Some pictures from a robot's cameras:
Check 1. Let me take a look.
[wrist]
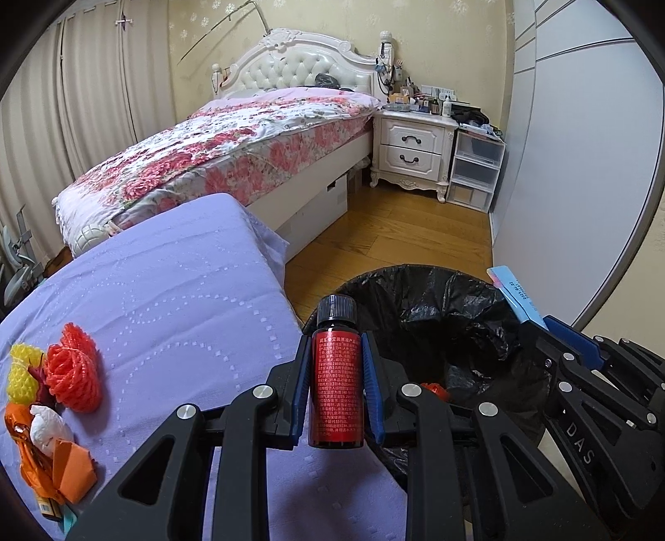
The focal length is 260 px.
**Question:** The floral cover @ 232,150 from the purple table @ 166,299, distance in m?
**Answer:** 0.6 meters

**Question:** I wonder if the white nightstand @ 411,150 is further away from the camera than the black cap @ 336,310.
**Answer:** yes

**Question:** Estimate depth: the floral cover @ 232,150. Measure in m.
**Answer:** 0.6 meters

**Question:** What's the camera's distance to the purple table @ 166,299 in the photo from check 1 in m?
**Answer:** 0.2 meters

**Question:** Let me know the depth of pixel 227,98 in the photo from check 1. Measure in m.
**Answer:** 1.7 meters

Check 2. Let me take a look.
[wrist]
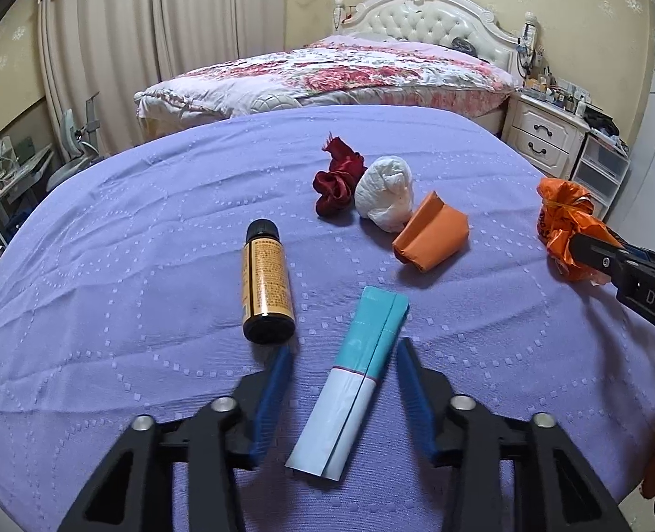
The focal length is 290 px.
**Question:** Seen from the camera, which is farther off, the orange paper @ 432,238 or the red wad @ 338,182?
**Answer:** the red wad

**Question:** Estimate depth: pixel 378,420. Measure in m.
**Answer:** 0.1 meters

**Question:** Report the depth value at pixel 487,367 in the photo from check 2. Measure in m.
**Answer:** 0.1 meters

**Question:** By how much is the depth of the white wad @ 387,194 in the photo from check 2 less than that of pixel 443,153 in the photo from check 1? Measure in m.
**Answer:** 1.2 meters

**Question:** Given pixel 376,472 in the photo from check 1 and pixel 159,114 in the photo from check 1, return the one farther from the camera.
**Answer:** pixel 159,114 in the photo from check 1

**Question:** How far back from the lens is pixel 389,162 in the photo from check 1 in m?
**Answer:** 1.5 meters

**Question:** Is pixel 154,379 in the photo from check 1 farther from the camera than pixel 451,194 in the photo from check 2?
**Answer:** no

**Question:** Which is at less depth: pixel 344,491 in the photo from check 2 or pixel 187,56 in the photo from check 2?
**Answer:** pixel 344,491 in the photo from check 2

